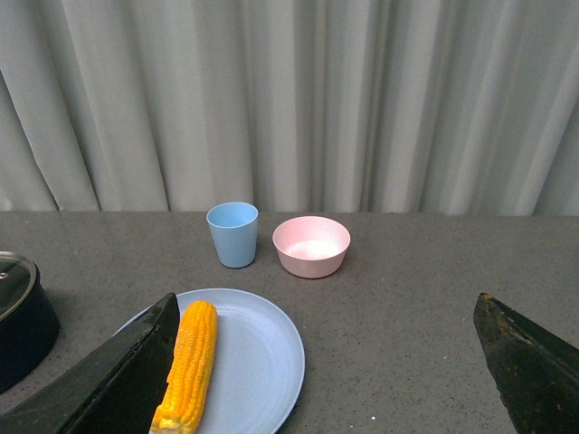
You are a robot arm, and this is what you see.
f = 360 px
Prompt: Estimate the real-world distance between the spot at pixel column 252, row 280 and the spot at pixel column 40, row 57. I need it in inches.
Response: roughly 19.3 inches

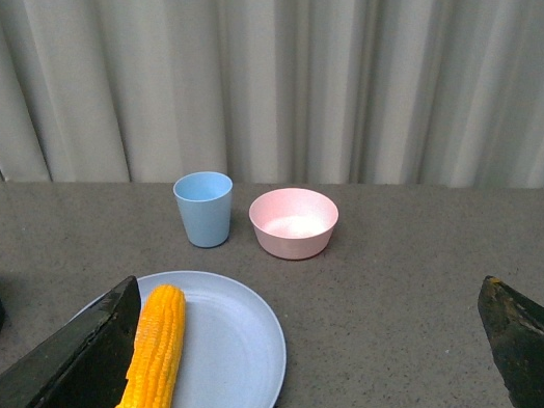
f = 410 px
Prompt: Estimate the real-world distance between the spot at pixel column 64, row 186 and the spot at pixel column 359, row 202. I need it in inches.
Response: roughly 19.7 inches

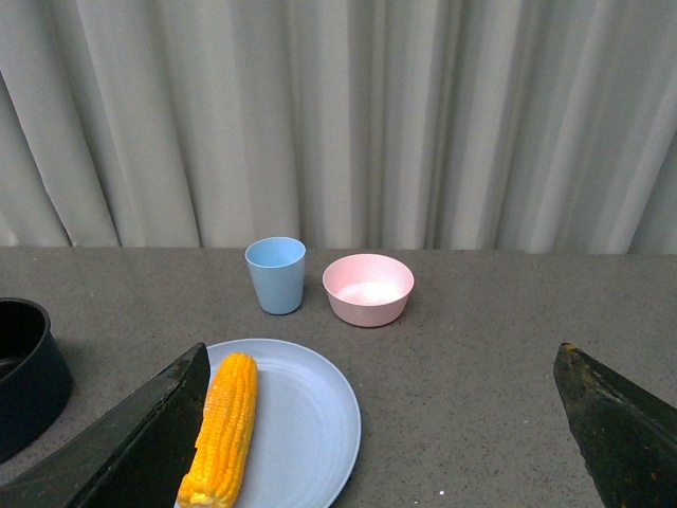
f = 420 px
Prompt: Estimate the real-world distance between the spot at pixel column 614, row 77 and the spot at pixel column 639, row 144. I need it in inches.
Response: roughly 4.1 inches

